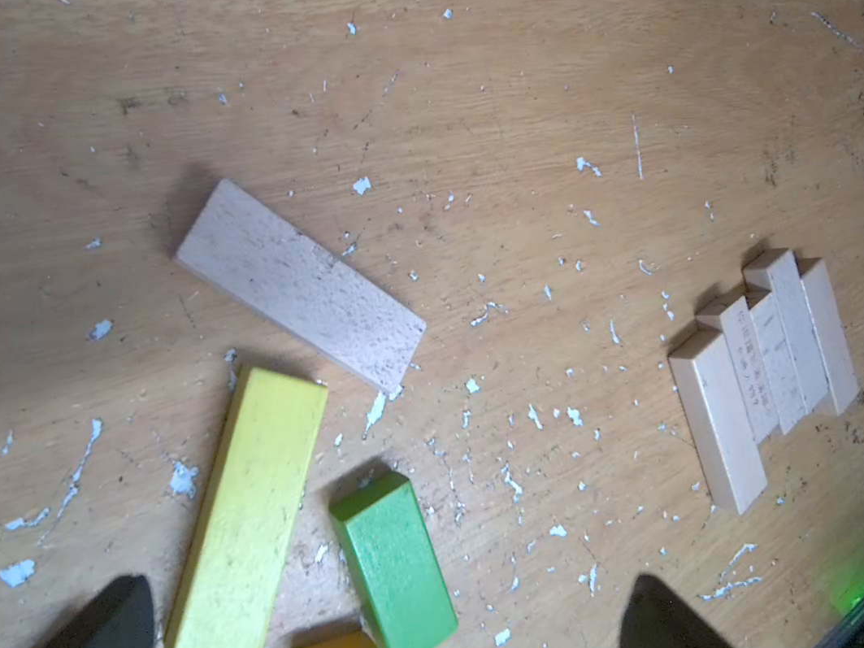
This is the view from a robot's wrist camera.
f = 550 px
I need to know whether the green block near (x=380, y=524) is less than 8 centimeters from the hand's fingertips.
no

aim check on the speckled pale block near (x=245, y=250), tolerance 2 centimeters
no

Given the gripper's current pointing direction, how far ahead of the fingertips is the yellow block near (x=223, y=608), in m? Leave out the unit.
0.051

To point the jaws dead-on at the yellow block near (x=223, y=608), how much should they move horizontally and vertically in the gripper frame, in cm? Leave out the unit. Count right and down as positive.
(-4.8, 7.4)

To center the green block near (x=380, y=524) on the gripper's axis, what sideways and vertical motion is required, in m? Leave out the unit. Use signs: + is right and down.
(0.003, 0.071)

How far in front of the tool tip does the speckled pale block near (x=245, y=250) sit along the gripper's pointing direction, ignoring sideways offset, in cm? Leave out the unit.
10.4

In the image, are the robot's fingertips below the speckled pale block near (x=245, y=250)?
yes

